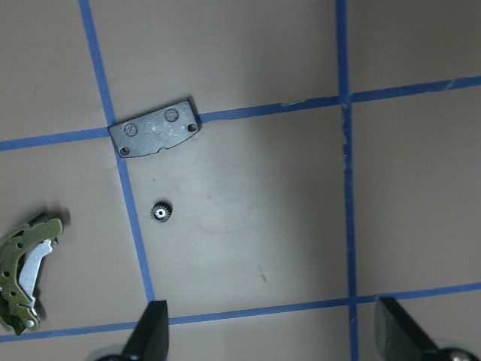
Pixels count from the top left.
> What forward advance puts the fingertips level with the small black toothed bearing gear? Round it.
Ignoring sideways offset, the small black toothed bearing gear is ahead of the fingertips along the tool axis by 23 cm.
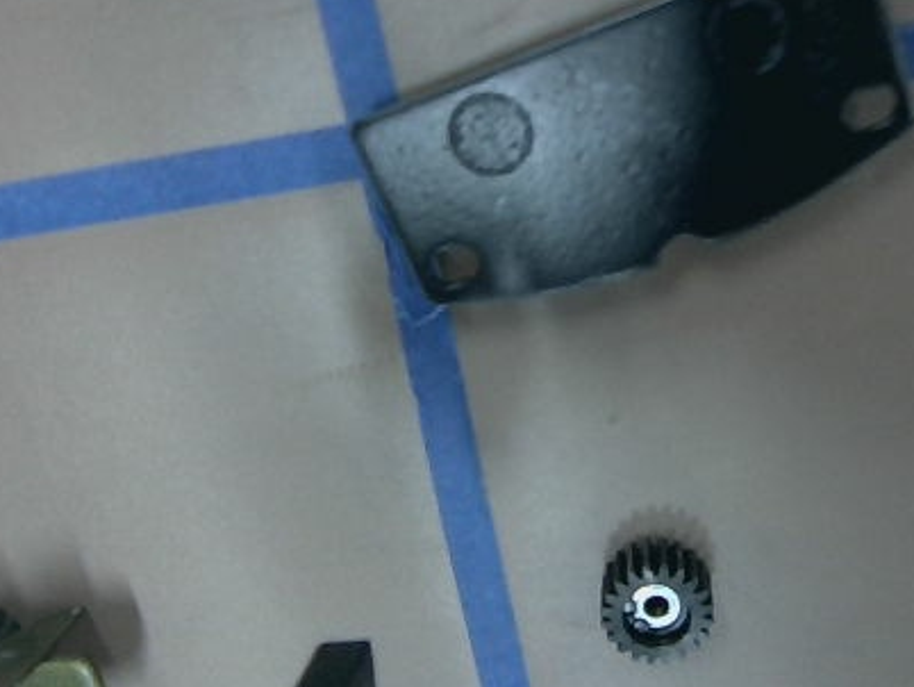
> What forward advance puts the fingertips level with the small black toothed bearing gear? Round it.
Ignoring sideways offset, the small black toothed bearing gear is ahead of the fingertips along the tool axis by 4 cm.
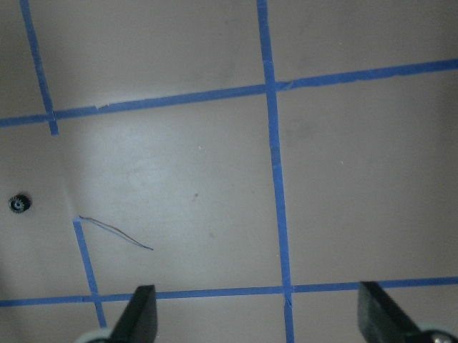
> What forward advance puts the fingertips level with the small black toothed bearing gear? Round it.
Ignoring sideways offset, the small black toothed bearing gear is ahead of the fingertips along the tool axis by 24 cm.
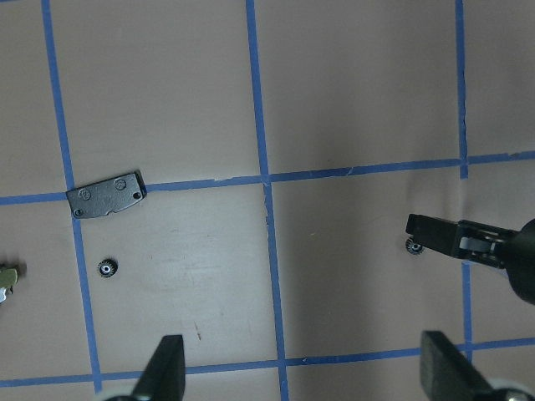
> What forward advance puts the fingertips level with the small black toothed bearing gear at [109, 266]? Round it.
Ignoring sideways offset, the small black toothed bearing gear at [109, 266] is ahead of the fingertips along the tool axis by 31 cm.
